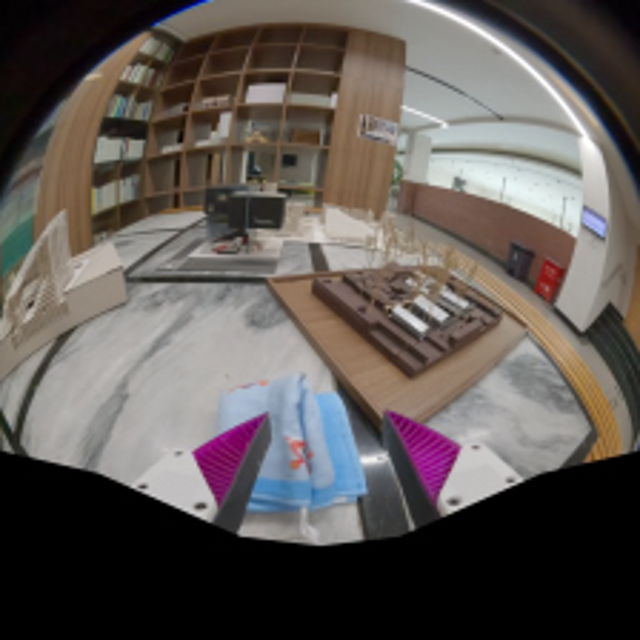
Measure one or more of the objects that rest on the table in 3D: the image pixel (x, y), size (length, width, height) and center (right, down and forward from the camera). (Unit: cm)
1. wooden board: [367, 375]; [58.3, 42.4, 1.9]; [23.5, -2.3, 52.8] cm

